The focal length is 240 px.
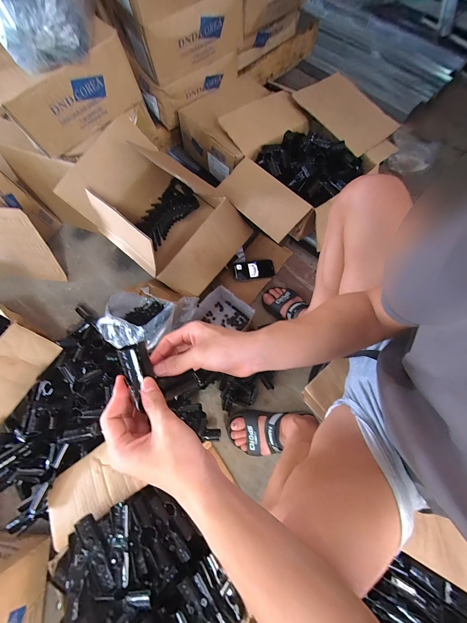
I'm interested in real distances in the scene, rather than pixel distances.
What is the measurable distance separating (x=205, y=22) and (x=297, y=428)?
112.8 cm

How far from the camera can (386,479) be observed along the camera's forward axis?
13.41 inches

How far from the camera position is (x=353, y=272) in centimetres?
48.3

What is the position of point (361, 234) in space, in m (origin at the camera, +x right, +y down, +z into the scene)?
(0.230, -0.138, 0.427)

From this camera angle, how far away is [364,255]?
1.457 feet

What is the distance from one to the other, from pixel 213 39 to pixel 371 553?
120.1cm

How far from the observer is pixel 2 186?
70.4cm

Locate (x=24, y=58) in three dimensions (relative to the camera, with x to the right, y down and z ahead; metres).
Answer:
(-0.465, -0.564, 0.529)

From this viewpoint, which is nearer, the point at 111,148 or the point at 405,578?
the point at 405,578

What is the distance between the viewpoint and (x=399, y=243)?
1.315ft

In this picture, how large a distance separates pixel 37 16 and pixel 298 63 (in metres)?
1.11

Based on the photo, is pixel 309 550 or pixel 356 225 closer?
pixel 309 550

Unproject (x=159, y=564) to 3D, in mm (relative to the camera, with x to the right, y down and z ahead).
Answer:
(-147, 501, 475)

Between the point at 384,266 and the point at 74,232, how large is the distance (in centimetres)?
104.1

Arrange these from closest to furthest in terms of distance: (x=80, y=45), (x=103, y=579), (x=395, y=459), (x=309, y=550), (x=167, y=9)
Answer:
(x=309, y=550), (x=395, y=459), (x=103, y=579), (x=80, y=45), (x=167, y=9)

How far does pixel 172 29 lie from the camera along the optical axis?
0.65 m

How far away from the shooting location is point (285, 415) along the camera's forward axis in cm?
64.3

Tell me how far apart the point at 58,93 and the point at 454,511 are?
1.02m

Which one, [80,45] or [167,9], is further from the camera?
[167,9]

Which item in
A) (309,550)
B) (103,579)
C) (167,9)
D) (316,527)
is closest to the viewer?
(309,550)

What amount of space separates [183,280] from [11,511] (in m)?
0.75

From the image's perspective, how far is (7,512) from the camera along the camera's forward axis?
0.62m

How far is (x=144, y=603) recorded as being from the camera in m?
0.43
